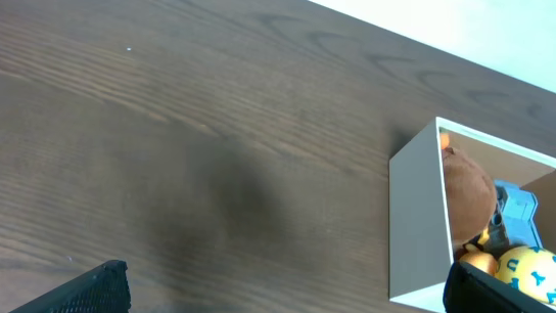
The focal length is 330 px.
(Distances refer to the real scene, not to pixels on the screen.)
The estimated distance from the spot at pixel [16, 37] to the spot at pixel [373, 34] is 20.9 inches.
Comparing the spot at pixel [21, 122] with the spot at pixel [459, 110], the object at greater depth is the spot at pixel [459, 110].
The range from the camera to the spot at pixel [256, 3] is 21.7 inches.
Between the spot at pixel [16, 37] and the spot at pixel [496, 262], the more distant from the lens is the spot at pixel [16, 37].
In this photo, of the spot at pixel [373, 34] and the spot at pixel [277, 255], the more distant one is the spot at pixel [373, 34].
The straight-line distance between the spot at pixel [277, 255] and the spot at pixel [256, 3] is 16.3 inches.
